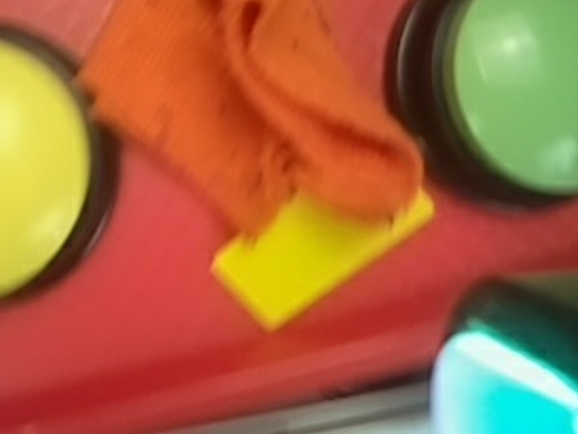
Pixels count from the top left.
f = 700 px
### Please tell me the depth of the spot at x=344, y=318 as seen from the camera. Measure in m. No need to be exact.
0.24

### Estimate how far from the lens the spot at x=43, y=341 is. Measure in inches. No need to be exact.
9

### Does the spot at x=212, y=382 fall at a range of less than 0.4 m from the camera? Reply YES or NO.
YES.

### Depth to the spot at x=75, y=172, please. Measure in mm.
193

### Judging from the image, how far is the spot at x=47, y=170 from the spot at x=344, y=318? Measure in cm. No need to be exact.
11

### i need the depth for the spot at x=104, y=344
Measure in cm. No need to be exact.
23

